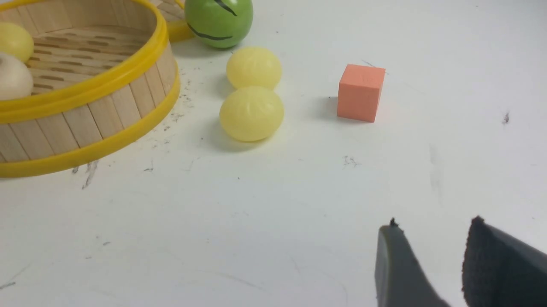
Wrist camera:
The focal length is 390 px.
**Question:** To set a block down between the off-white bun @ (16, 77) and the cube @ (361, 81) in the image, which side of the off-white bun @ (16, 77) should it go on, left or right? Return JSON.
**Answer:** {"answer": "right"}

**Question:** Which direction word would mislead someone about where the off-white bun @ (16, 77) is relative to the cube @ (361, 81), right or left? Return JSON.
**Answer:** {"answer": "right"}

